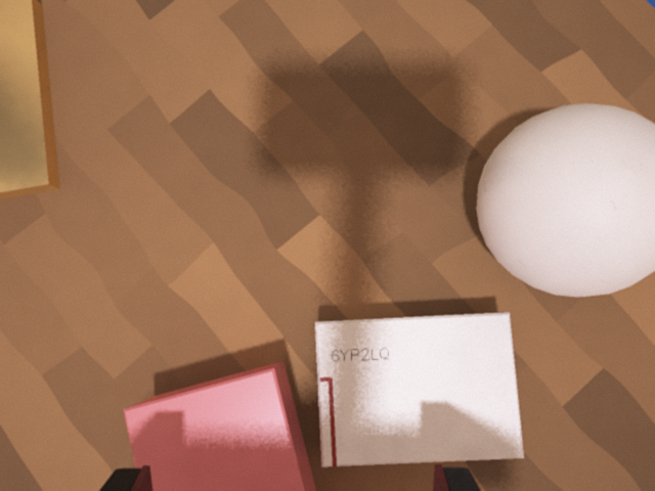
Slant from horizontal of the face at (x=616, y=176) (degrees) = 9
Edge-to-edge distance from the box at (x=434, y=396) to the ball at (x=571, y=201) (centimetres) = 1
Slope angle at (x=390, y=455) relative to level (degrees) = 0
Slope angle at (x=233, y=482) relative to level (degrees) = 0
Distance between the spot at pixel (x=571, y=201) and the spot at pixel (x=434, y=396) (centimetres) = 7
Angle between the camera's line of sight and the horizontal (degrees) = 82
